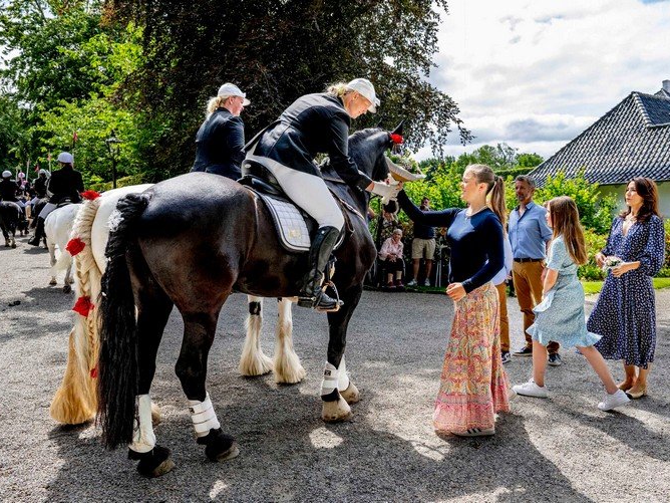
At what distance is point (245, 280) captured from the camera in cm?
384

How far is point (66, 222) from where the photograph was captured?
7.74 meters

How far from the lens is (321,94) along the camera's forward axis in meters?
4.39

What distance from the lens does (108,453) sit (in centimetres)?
375

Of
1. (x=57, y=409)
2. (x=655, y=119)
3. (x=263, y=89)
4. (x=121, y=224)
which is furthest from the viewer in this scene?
(x=655, y=119)

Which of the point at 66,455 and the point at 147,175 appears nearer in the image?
the point at 66,455

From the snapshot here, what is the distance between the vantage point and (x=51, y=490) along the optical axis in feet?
10.5

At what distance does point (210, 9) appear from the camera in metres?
12.0

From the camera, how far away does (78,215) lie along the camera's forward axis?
398cm

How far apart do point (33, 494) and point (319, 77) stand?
11017 mm

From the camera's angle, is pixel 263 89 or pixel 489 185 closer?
pixel 489 185

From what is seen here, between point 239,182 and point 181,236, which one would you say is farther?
point 239,182

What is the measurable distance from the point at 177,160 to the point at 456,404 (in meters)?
11.2

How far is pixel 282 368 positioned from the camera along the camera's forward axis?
5363mm

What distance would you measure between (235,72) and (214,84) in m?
0.56

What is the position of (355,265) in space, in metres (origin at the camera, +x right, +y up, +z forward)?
(0.17, -0.12, 4.58)

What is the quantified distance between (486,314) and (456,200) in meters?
9.50

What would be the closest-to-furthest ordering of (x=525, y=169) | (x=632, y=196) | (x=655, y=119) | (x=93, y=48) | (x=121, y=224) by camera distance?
(x=121, y=224)
(x=632, y=196)
(x=93, y=48)
(x=655, y=119)
(x=525, y=169)

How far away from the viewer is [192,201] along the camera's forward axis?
3.36 meters

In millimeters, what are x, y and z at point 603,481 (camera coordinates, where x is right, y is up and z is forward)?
(1722, -1474, 3465)

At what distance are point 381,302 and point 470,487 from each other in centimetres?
744

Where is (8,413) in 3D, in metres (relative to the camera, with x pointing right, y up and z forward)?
(-2.66, -1.31, 4.39)

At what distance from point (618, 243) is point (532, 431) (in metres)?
2.17
